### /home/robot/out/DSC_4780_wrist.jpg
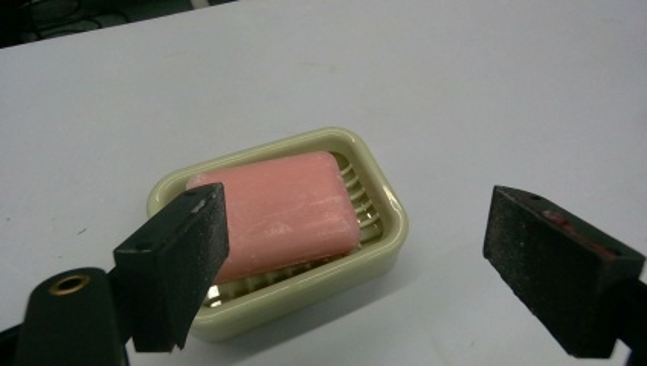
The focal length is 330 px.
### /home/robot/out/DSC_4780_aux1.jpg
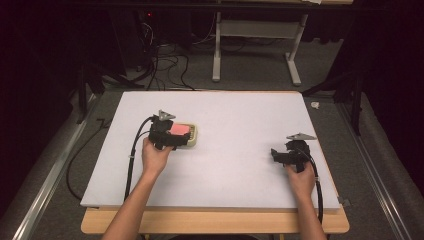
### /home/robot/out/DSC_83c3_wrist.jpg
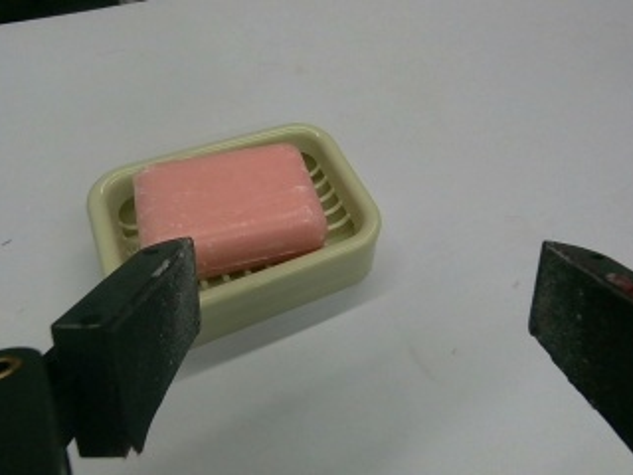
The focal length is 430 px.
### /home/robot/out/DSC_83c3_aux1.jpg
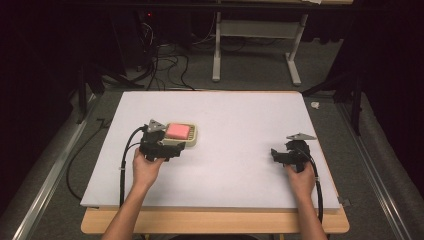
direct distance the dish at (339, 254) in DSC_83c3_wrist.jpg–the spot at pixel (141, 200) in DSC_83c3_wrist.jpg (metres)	0.086
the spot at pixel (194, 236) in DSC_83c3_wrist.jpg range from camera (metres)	0.171
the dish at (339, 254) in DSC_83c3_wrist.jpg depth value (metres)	0.187
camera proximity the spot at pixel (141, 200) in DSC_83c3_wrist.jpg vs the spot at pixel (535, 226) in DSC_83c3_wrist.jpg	spot at pixel (141, 200) in DSC_83c3_wrist.jpg
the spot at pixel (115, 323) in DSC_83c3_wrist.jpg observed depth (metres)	0.064
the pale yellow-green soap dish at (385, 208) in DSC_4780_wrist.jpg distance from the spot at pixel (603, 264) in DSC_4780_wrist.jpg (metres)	0.117
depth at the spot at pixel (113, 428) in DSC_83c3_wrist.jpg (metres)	0.067
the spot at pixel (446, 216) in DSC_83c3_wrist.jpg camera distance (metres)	0.245
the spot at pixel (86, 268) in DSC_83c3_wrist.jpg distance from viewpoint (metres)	0.209
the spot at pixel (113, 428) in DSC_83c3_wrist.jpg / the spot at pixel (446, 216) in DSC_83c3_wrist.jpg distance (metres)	0.211
